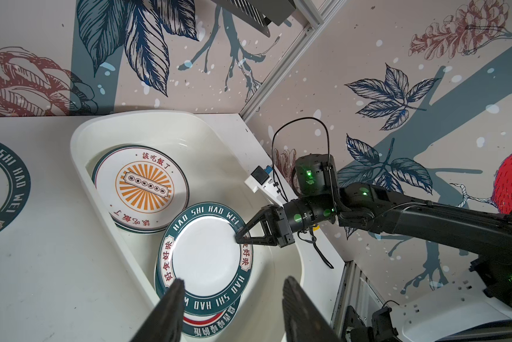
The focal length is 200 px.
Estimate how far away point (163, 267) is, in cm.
32.8
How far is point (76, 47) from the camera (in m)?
0.346
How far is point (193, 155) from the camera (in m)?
0.547
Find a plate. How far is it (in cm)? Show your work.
Position in the image: (202, 255)
Edge pixels: (172, 221), (241, 293)
Span in pixels = √((241 - 172)² + (293 - 221)²) = 100 px
True span ≈ 18.5 cm
Distance from the camera = focal length × true span / span in pixels = 200 × 18.5 / 100 = 37.0 cm
